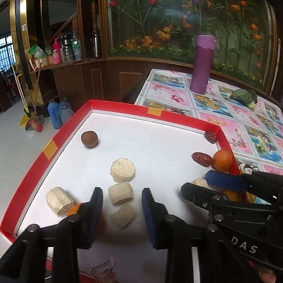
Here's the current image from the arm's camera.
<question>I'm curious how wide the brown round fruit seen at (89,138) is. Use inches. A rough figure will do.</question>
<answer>The estimated width of the brown round fruit seen at (89,138) is 1 in.</answer>
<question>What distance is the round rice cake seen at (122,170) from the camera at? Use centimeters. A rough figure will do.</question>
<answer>Measured from the camera, the round rice cake seen at (122,170) is 16 cm away.</answer>
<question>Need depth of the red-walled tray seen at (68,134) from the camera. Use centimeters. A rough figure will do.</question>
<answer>The red-walled tray seen at (68,134) appears at a camera distance of 21 cm.</answer>
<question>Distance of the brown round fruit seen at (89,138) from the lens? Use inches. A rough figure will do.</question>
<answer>The estimated depth of the brown round fruit seen at (89,138) from the camera is 8 in.</answer>
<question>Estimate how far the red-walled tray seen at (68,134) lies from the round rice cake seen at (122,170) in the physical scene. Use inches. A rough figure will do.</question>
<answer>distance from the round rice cake seen at (122,170) to the red-walled tray seen at (68,134) is roughly 4 in</answer>
